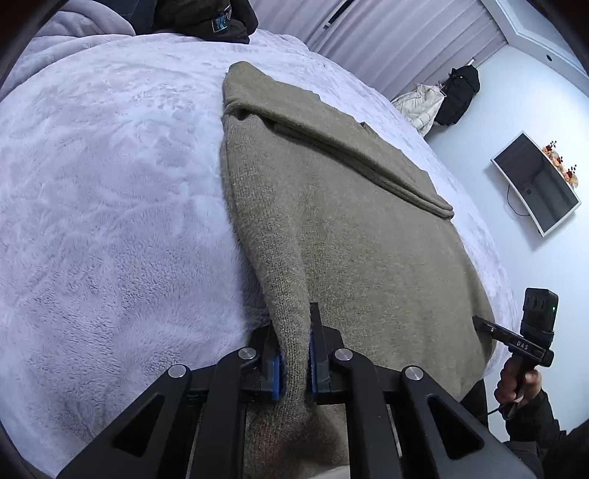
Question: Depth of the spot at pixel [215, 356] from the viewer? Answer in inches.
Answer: 3.2

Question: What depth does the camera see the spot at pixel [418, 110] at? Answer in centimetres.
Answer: 151.4

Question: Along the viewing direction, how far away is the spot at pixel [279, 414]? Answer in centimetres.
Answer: 6.9

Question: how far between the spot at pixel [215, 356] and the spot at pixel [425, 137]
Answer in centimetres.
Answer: 251.4

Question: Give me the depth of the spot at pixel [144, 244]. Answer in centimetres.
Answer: 8.5

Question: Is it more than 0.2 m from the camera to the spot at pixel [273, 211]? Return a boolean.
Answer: false

